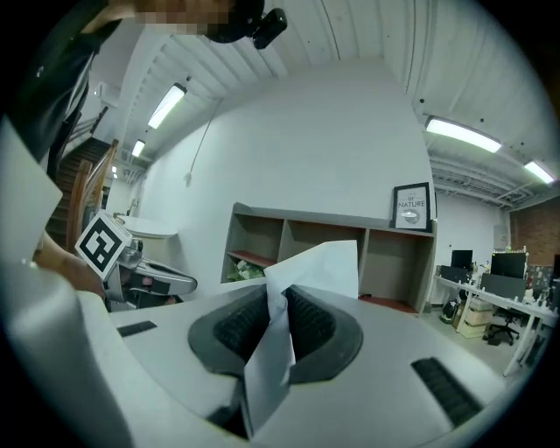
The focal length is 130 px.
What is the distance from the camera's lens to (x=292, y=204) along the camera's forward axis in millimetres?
686

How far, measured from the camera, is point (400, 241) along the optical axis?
1.405 feet

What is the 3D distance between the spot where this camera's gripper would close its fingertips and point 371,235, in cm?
54.6

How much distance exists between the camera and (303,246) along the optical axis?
0.608 m

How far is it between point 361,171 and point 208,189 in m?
1.166

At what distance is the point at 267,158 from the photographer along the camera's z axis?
847 millimetres

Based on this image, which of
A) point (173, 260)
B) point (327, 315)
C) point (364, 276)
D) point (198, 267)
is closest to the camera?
point (327, 315)

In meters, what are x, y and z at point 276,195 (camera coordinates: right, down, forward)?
(-0.024, -0.146, 0.745)

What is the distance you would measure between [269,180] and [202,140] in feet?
4.807

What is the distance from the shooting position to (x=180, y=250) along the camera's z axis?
1101 millimetres

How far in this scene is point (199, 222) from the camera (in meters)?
1.041

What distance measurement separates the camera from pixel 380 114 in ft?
1.823

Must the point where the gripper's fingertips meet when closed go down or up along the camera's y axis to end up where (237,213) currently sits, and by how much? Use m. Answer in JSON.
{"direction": "up", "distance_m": 0.095}

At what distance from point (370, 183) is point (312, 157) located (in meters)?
0.339

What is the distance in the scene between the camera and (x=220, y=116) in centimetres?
145.6

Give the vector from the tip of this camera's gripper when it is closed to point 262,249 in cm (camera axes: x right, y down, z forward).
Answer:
(-9.2, 10.4, 59.7)

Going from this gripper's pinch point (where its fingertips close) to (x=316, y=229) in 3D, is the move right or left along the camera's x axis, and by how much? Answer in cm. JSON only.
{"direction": "right", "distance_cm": 17.4}

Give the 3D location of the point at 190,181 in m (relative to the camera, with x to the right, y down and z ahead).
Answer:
(-1.030, -0.452, 1.309)

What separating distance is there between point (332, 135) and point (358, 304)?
2.825ft

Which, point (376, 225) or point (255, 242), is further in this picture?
point (255, 242)

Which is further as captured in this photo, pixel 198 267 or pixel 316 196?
pixel 198 267

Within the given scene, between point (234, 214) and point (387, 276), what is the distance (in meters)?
0.763

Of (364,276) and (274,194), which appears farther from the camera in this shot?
(274,194)

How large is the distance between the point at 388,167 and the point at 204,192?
1362mm

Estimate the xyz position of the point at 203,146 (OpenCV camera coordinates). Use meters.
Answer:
(-0.967, -0.938, 1.396)

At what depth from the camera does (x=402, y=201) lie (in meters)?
0.434

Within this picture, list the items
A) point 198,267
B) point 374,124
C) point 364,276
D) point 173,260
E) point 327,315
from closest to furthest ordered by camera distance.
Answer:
point 327,315
point 364,276
point 374,124
point 198,267
point 173,260
